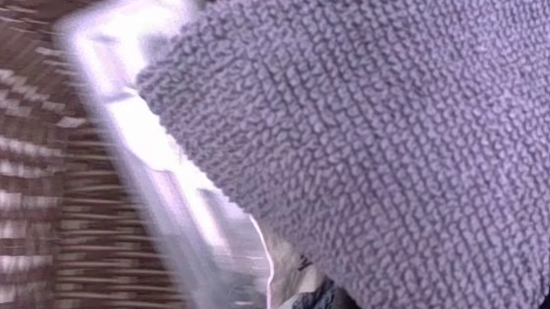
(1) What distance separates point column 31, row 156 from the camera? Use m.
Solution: 0.255 m.
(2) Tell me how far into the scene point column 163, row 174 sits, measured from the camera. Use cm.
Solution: 23.3 cm.
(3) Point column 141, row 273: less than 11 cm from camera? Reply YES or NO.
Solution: NO.
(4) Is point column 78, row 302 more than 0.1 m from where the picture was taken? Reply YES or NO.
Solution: YES.
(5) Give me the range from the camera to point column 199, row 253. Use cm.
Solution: 22.7 cm.
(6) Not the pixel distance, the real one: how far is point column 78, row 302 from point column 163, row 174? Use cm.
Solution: 5.8 cm.
